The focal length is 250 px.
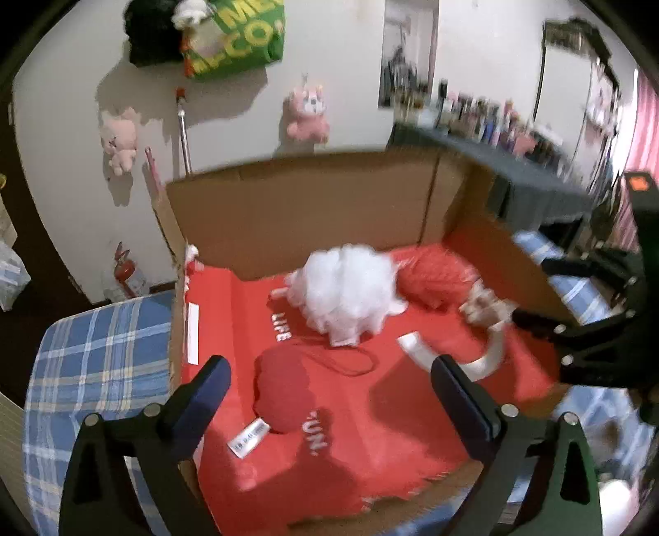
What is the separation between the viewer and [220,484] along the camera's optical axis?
11.7 cm

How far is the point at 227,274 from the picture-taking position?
25.1 centimetres

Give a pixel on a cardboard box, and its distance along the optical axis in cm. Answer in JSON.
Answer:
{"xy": [296, 218], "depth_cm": 24.6}

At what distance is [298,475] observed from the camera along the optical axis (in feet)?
0.484

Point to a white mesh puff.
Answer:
[350, 292]

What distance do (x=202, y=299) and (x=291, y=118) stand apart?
91.7cm

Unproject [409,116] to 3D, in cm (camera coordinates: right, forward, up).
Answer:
(36.1, 92.0, 76.9)

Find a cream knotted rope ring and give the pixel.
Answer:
(484, 307)

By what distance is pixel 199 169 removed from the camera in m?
0.862

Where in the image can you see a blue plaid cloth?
(94, 358)

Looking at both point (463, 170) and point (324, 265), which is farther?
point (463, 170)

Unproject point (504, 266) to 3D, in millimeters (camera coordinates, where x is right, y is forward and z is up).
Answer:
(217, 260, 24)

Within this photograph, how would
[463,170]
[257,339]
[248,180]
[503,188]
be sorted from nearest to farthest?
[248,180] → [257,339] → [463,170] → [503,188]

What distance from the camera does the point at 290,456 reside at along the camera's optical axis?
15.8 centimetres

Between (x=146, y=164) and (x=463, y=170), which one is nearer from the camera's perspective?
(x=463, y=170)

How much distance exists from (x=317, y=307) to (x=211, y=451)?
0.139m

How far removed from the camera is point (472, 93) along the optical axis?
0.911m

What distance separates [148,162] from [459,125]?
4.351 feet

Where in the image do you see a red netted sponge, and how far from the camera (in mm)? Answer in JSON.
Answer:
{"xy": [436, 276], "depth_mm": 240}

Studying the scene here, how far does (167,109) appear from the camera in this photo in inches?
24.70

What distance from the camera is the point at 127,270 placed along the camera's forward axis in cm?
93.2

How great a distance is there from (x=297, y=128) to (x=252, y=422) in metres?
0.956
